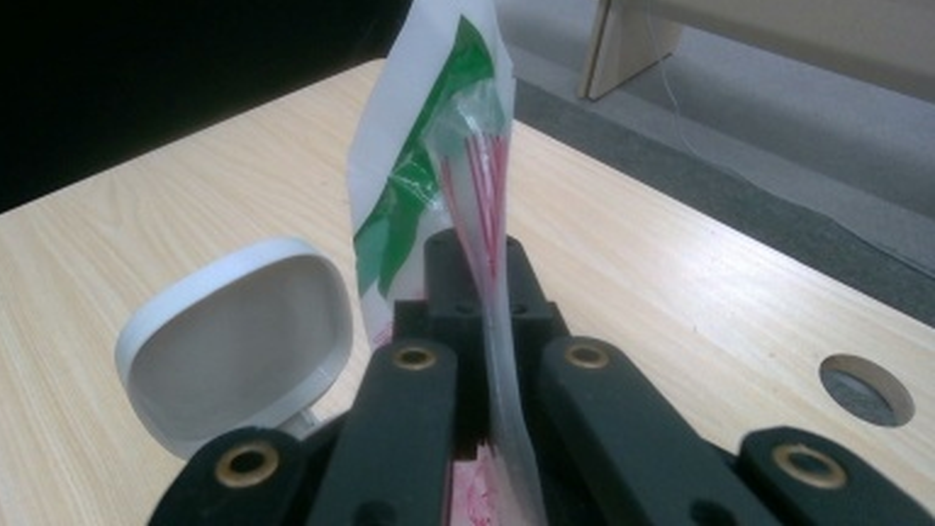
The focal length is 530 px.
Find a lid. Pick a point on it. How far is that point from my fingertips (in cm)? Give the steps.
Where the fingertips would meet: pixel (459, 264), depth ~ 11.2 cm
Lid: pixel (237, 344), depth ~ 17.0 cm
Ahead = object depth - fingertip depth = 17.0 - 11.2 = 5.8 cm
Right of the fingertips ~ -6.7 cm
Down from the fingertips ~ 2.9 cm
Distance = sqrt(ahead**2 + right**2 + down**2) = sqrt(5.8**2 + (-6.7)**2 + 2.9**2) = 9.3 cm
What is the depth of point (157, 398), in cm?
15.7
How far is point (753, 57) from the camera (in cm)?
214.5
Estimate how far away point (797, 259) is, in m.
1.342
